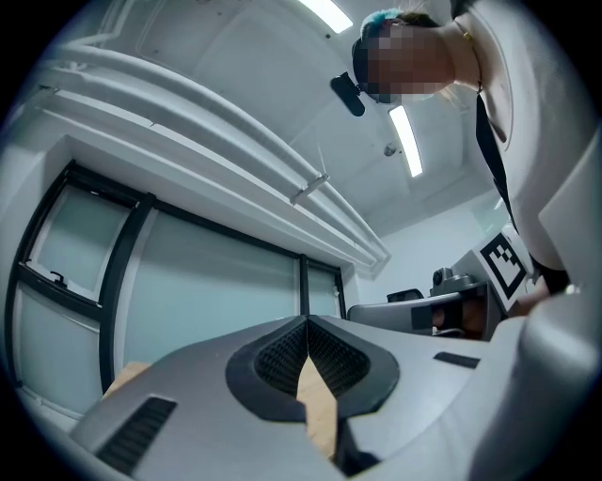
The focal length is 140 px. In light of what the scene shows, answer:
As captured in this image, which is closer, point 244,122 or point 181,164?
point 244,122

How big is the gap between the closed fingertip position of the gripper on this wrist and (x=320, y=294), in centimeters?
185.9

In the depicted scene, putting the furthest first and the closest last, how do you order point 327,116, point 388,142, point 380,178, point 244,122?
point 380,178, point 388,142, point 327,116, point 244,122

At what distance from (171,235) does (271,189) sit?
0.890 metres

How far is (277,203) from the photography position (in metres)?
1.270

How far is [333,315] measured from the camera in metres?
1.870

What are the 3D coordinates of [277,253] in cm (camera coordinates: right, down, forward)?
(-28.1, 13.0, 158.7)

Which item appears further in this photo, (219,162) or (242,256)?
(242,256)

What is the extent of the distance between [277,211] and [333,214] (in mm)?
587

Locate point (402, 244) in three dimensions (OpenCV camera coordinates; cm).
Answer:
(204.8, 6.0, 253.6)

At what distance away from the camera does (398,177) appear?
2.307 m

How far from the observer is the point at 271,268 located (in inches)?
57.25

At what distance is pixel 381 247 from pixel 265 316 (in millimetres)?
2054

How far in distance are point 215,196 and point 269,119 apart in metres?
1.416

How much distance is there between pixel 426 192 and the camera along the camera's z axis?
95.42 inches

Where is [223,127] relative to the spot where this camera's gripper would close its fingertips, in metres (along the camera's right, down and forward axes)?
(-0.515, -0.798, 0.587)

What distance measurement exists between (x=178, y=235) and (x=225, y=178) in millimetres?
576

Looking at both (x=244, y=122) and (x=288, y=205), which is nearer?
(x=244, y=122)

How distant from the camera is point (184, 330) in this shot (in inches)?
27.51

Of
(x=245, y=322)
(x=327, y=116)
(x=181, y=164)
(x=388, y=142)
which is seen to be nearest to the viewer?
(x=181, y=164)

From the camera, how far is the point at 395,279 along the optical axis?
240.5 cm

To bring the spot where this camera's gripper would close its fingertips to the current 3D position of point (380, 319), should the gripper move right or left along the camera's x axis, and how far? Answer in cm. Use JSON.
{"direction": "right", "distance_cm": 6.4}

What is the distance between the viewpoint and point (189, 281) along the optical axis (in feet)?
2.797

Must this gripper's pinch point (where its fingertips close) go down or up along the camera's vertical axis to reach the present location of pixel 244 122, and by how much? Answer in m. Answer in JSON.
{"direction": "up", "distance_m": 0.726}

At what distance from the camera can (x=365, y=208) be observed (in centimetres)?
307.9

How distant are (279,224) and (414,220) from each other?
2.837 meters

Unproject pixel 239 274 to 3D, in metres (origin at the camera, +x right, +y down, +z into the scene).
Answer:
(-0.549, 0.292, 1.169)
